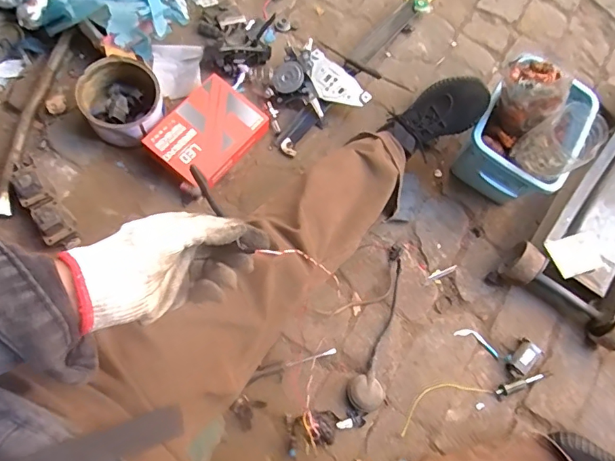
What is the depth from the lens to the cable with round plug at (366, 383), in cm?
90.4
